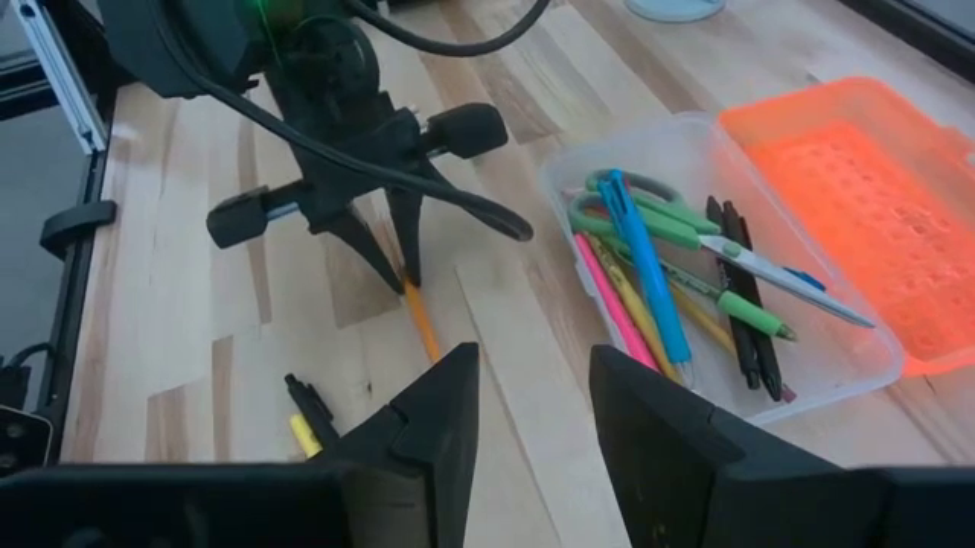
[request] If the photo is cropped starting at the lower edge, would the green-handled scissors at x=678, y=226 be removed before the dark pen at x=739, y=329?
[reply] No
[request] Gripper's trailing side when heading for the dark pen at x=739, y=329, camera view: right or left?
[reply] Left
